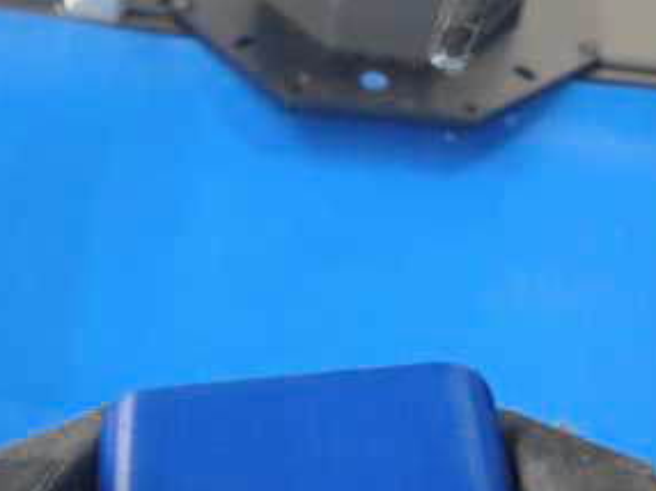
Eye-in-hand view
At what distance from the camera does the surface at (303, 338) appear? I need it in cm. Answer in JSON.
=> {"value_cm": 57.4}
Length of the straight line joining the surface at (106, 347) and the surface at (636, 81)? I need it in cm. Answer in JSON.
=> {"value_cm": 28.0}
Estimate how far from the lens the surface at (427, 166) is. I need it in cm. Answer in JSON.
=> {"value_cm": 64.6}
